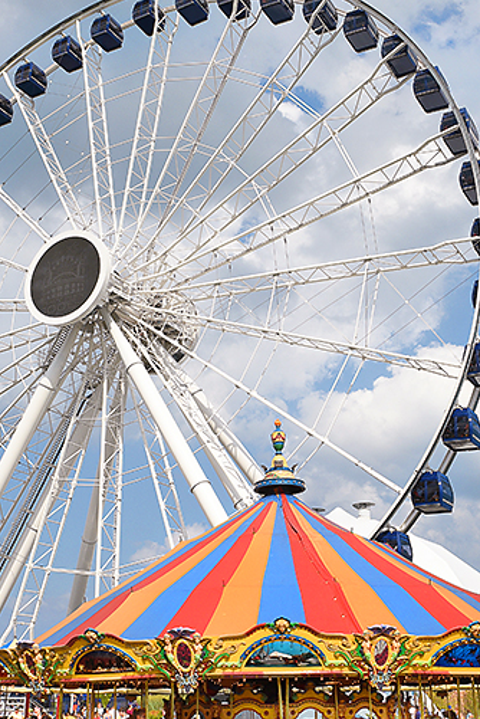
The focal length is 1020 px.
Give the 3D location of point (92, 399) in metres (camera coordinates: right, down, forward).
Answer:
(-4.33, 1.17, 30.11)

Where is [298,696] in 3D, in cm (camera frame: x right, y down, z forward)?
(102, 589, 1769)

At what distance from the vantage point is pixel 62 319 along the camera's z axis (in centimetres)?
2815

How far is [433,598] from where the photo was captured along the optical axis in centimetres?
1889

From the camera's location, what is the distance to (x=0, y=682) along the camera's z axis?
65.2ft

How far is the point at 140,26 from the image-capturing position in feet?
102

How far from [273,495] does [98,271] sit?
942cm

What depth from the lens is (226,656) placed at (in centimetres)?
1591

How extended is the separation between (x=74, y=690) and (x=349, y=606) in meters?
5.79

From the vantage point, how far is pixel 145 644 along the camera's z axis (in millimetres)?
16168

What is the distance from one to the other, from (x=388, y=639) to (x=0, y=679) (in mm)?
8328

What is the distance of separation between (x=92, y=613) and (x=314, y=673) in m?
5.59

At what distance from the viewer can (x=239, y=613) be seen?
57.3 feet

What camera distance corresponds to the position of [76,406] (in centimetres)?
3007

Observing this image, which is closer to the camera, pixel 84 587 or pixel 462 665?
pixel 462 665

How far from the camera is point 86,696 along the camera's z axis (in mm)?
21647

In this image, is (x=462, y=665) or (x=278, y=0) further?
(x=278, y=0)

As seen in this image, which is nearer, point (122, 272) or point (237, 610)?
point (237, 610)

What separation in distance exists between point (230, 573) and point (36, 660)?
12.4 feet

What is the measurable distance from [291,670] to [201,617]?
227 cm

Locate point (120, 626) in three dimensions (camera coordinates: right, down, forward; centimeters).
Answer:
(-212, 472, 1798)
